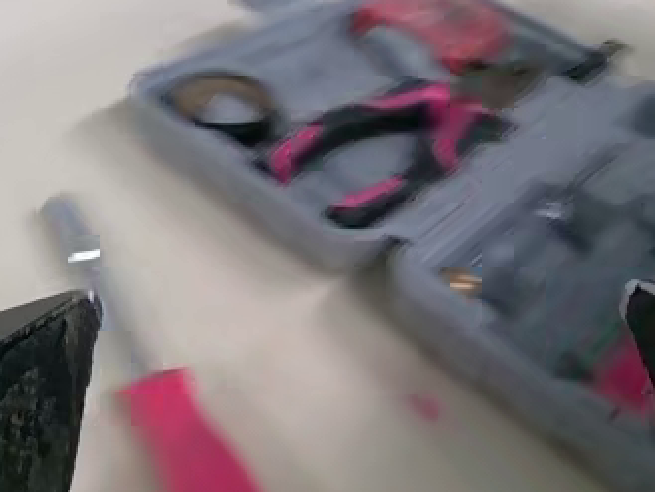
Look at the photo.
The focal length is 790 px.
(1) Which object lies further away from the lens, the spot at (x=466, y=311) or the spot at (x=249, y=154)?
Solution: spot at (x=249, y=154)
(2) nearer the camera? the spot at (x=184, y=50) or the spot at (x=494, y=359)
Solution: spot at (x=494, y=359)
(3) is the camera less than 14 centimeters away from the spot at (x=96, y=196)
(yes/no)
Solution: No.
(4) How long would a straight line from the spot at (x=494, y=359) to the spot at (x=62, y=419) be? Report lengths in cm.
Solution: 14.5
(5) How far off is the spot at (x=180, y=465) from whoever took this picture? Report lengths in cm.
Solution: 18.0
(6) How far off is the spot at (x=62, y=419) from whoever took this picture? Report lengths in cm.
Solution: 8.7
(7) Measure the straight-line distance from the spot at (x=249, y=154) to the spot at (x=180, y=465). Report lengths in cm.
Solution: 12.1
